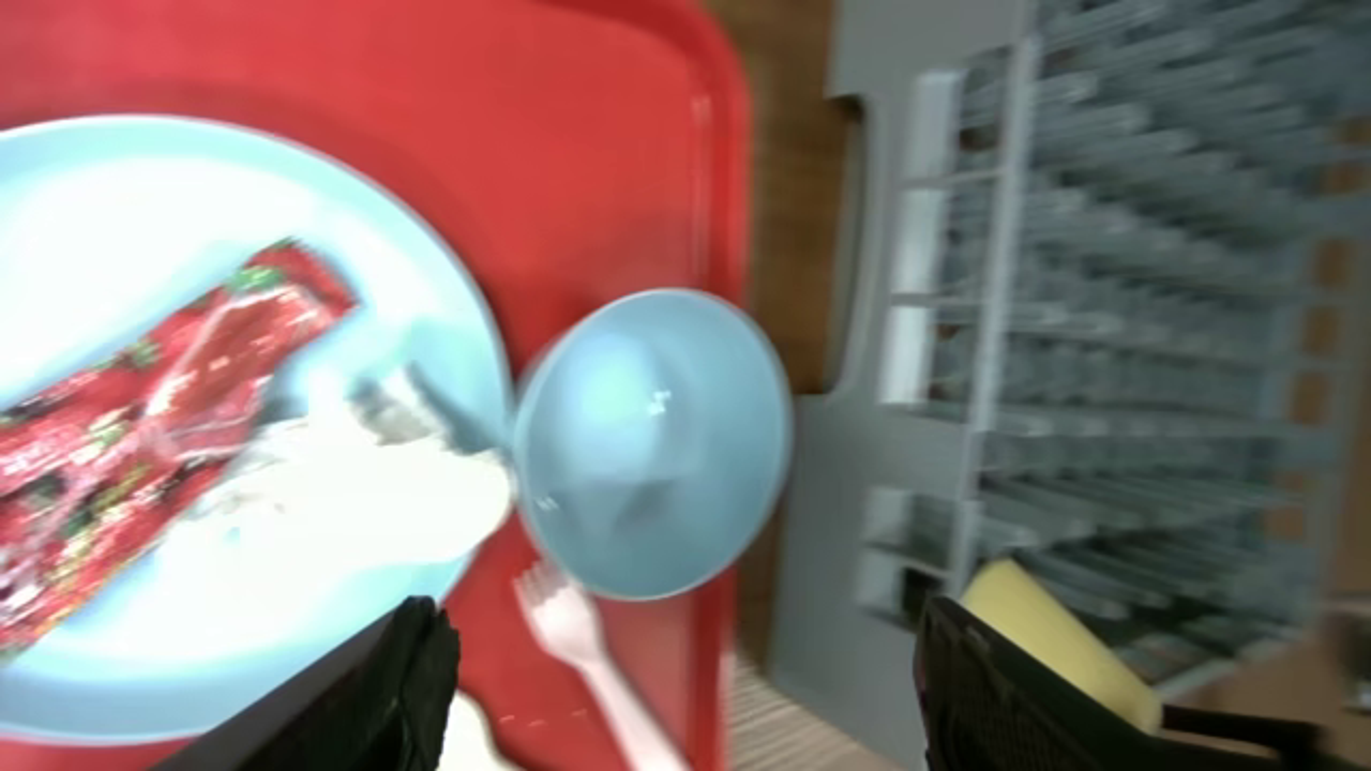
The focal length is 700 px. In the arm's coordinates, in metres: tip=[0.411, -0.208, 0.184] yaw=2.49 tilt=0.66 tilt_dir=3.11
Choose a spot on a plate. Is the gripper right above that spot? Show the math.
Plate: pixel (144, 195)
Spot straight below the gripper: (440, 459)
Offset right in the picture ≈ -0.074 m
Offset up in the picture ≈ 0.078 m
Picture right, in the arm's axes = (cos(yaw), sin(yaw)) = (cos(2.49), sin(2.49)) = (-0.795, 0.606)
Picture up, in the arm's axes = (-sin(yaw), cos(yaw)) = (-0.606, -0.795)
Move = offset right × picture right + offset up × picture up = -0.074 × (-0.795, 0.606) + 0.078 × (-0.606, -0.795) = (0.012, -0.107) m
Goal = tip + move = (0.411, -0.208) + (0.012, -0.107) = (0.423, -0.315) m
Length of the move = √(0.012² + (-0.107)²) = 0.108 m
Lined up (within 0.02 m)? 0.108 ≥ 0.02, so no
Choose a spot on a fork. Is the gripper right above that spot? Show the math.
Fork: pixel (553, 602)
Spot straight below the gripper: (440, 459)
Offset right in the picture ≈ 0.056 m
Offset up in the picture ≈ -0.075 m
Picture right, in the arm's axes = (cos(yaw), sin(yaw)) = (cos(2.49), sin(2.49)) = (-0.795, 0.606)
Picture up, in the arm's axes = (-sin(yaw), cos(yaw)) = (-0.606, -0.795)
Move = offset right × picture right + offset up × picture up = 0.056 × (-0.795, 0.606) + (-0.075) × (-0.606, -0.795) = (0.001, 0.094) m
Goal = tip + move = (0.411, -0.208) + (0.001, 0.094) = (0.412, -0.114) m
Length of the move = √(0.001² + 0.094²) = 0.094 m
Lined up (within 0.02 m)? 0.094 ≥ 0.02, so no
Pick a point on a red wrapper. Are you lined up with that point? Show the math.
Red wrapper: pixel (121, 440)
Spot straight below the gripper: (440, 459)
Offset right in the picture ≈ -0.082 m
Offset up in the picture ≈ 0.007 m
Picture right, in the arm's axes = (cos(yaw), sin(yaw)) = (cos(2.49), sin(2.49)) = (-0.795, 0.606)
Picture up, in the arm's axes = (-sin(yaw), cos(yaw)) = (-0.606, -0.795)
Move = offset right × picture right + offset up × picture up = -0.082 × (-0.795, 0.606) + 0.007 × (-0.606, -0.795) = (0.061, -0.055) m
Goal = tip + move = (0.411, -0.208) + (0.061, -0.055) = (0.472, -0.263) m
Length of the move = √(0.061² + (-0.055)²) = 0.082 m
Lined up (within 0.02 m)? 0.082 ≥ 0.02, so no
